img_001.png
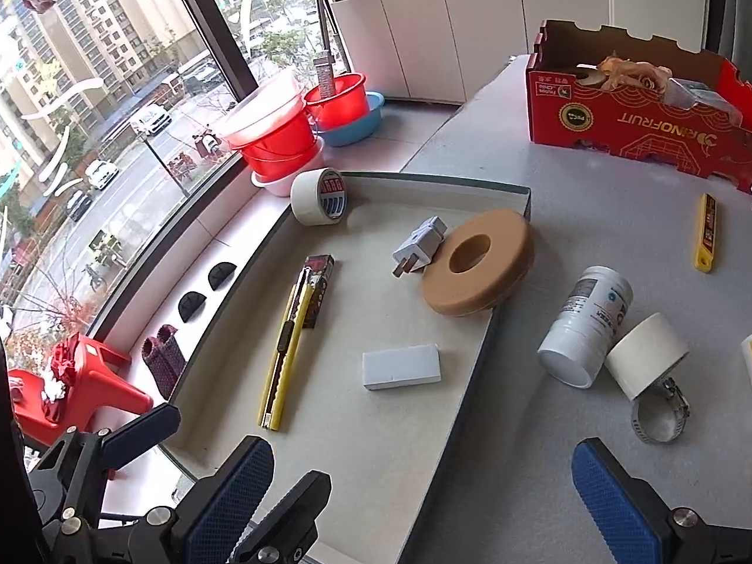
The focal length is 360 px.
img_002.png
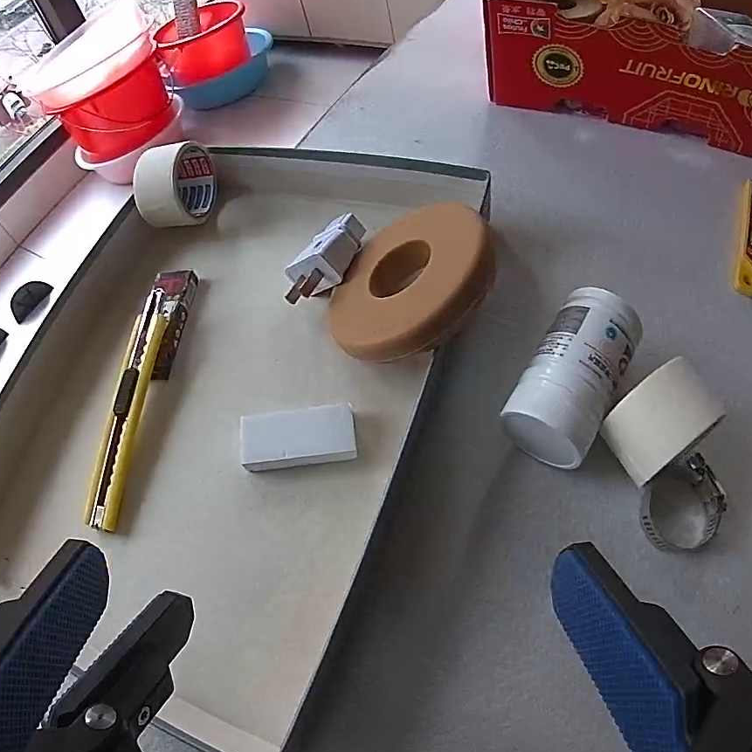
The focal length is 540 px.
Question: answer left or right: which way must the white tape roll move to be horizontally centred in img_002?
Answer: left

